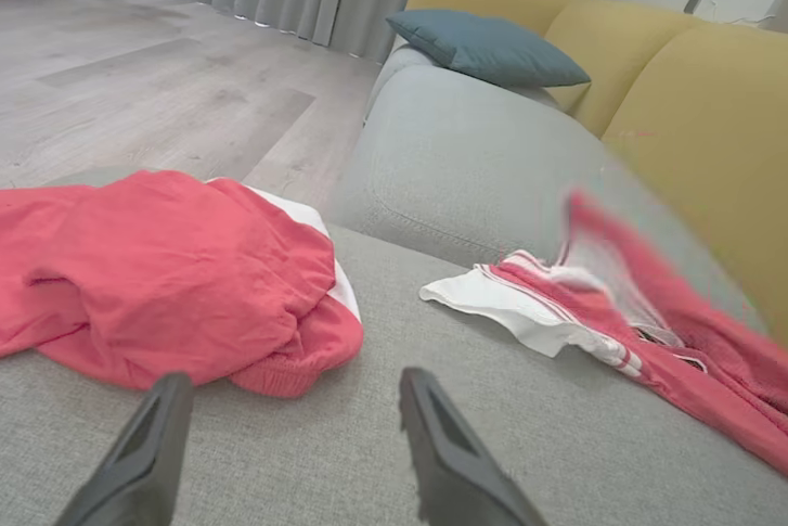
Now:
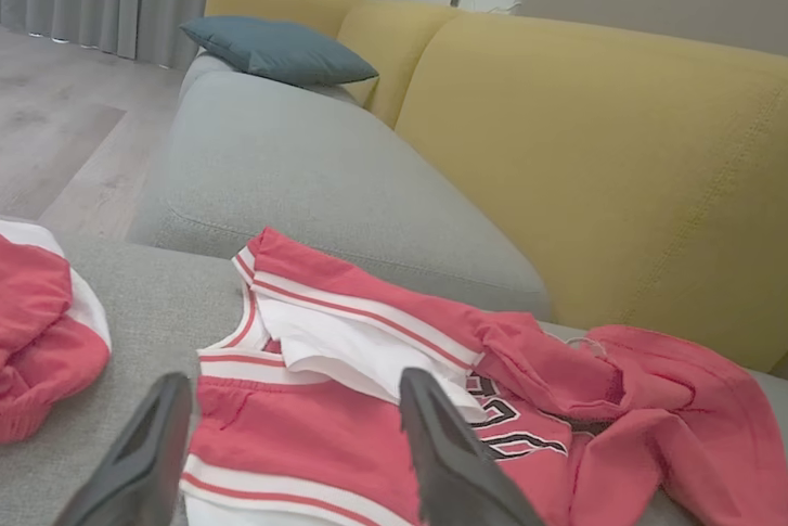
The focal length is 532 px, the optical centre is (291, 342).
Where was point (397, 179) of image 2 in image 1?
[609, 197]
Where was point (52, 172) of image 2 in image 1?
[245, 150]
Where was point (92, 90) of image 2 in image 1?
[286, 74]
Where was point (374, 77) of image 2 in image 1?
[585, 83]
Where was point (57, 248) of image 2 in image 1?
[324, 230]
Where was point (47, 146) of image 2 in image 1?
[243, 125]
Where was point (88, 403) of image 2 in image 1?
[342, 376]
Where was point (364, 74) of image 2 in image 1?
[575, 79]
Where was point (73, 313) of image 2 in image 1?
[332, 291]
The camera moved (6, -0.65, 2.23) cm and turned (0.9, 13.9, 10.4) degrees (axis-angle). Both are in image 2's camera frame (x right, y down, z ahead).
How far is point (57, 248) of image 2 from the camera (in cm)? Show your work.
In image 1: (324, 230)
Lens distortion: small
Without the rotation = (324, 230) rotated by (-0.9, -13.9, -10.4) degrees = (174, 244)
Disparity in x = 174 - 57 = 117 px
Pixels from centre = 174 - 291 = -117 px
Depth = (focal length · move right - pixels from centre · move ahead) / disparity = (532 · 6 - (-117) · 2.23) / 117 = (3192 - (-260.91)) / 117 = 3452.91 / 117 = 29.5 cm
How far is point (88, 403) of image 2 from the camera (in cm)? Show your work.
In image 1: (342, 376)
Lens distortion: small
Without the rotation = (342, 376) rotated by (-0.9, -13.9, -10.4) degrees = (219, 387)
Disparity in x = 219 - 88 = 131 px
Pixels from centre = 219 - 291 = -72 px
Depth = (focal length · move right - pixels from centre · move ahead) / disparity = (532 · 6 - (-72) · 2.23) / 131 = (3192 - (-160.56)) / 131 = 3352.56 / 131 = 25.6 cm
